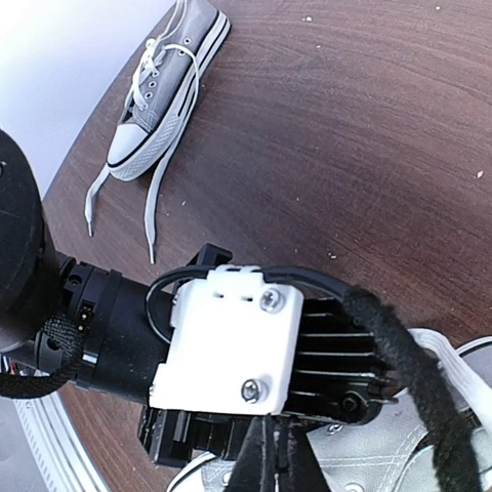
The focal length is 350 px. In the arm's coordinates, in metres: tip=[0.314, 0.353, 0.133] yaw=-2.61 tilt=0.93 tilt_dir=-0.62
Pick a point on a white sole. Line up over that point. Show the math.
White sole: at (151, 151)
Spot straight below the gripper: (373, 402)
Gap right in the picture ≈ -0.191 m
Gap up in the picture ≈ 0.239 m
Picture right, in the arm's axes = (cos(yaw), sin(yaw)) = (cos(-2.61), sin(-2.61)) = (-0.862, -0.507)
Picture up, in the arm's axes = (-sin(yaw), cos(yaw)) = (0.507, -0.862)
Move = gap right × picture right + gap up × picture up = -0.191 × (-0.862, -0.507) + 0.239 × (0.507, -0.862) = (0.286, -0.109) m
New position = tip + move = (0.314, 0.353) + (0.286, -0.109) = (0.600, 0.244) m
Distance to move = √(0.286² + (-0.109)²) = 0.306 m
Lined up to begin with (within 0.02 m)? 0.306 ≥ 0.02, so no
